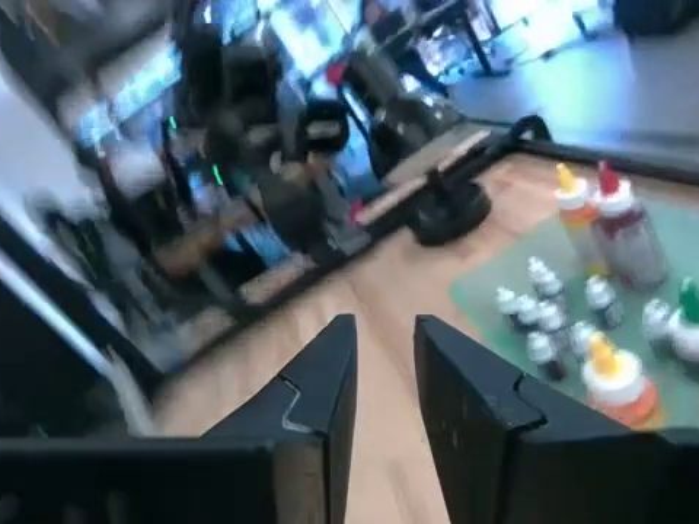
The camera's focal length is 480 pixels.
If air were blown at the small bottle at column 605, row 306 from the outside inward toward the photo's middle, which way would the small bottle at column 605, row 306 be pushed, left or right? left
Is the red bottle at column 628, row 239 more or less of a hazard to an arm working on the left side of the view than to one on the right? less
